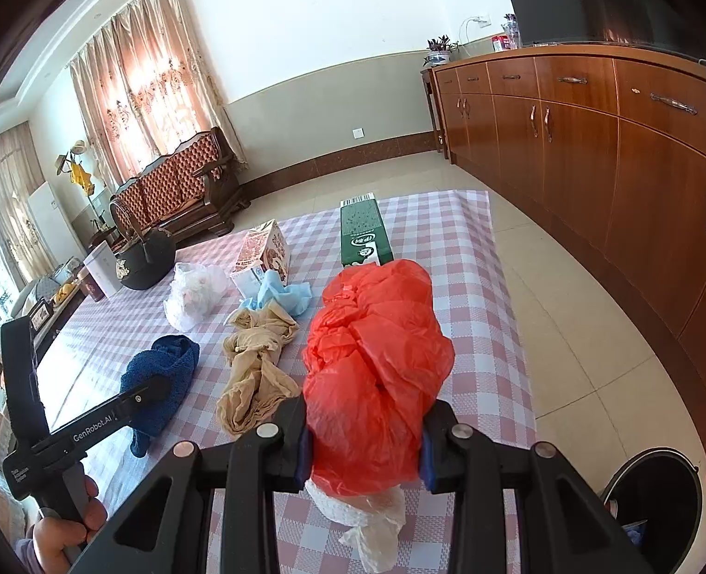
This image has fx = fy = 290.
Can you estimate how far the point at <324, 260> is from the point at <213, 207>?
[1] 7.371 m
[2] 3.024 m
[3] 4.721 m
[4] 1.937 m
4
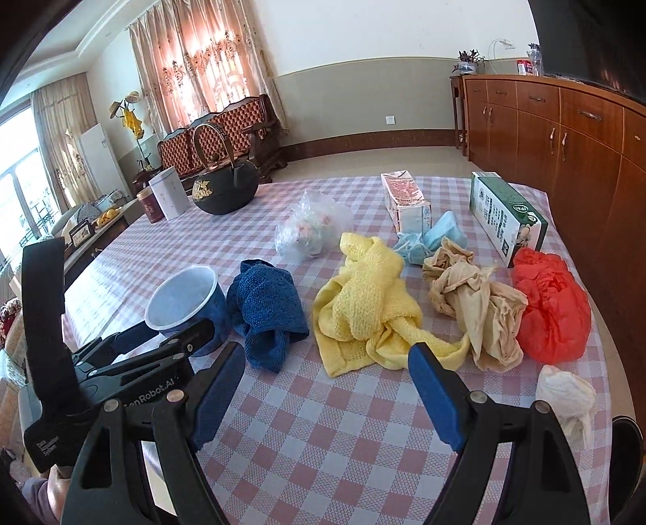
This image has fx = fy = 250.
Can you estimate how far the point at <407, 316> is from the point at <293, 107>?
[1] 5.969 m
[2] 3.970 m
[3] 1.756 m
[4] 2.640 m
4
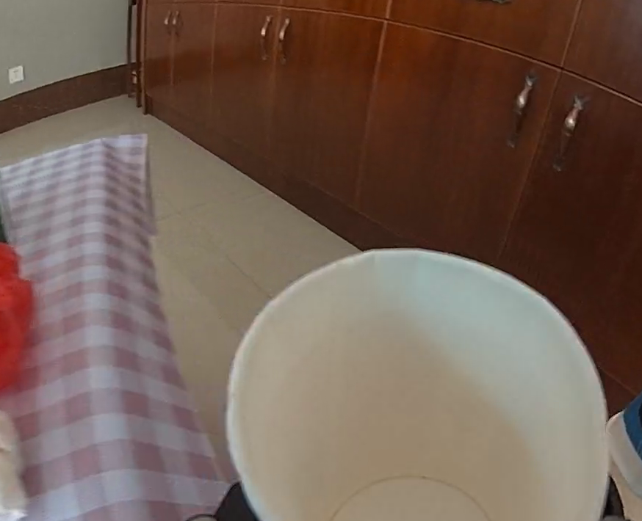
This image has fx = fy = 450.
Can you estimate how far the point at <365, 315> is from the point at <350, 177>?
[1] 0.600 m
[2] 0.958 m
2
